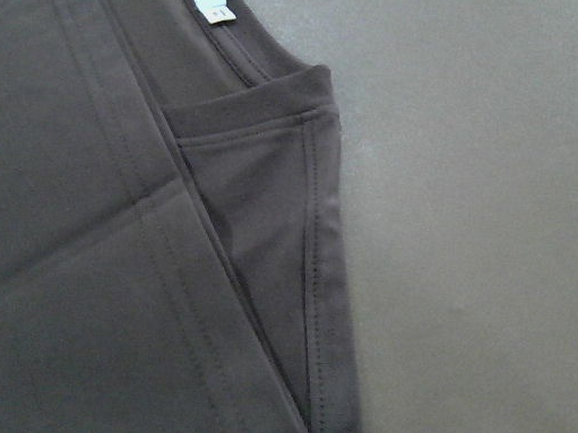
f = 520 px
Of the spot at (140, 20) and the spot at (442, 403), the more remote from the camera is the spot at (140, 20).
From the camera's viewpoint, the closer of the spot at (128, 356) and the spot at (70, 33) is the spot at (128, 356).
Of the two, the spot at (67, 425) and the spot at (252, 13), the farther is the spot at (252, 13).
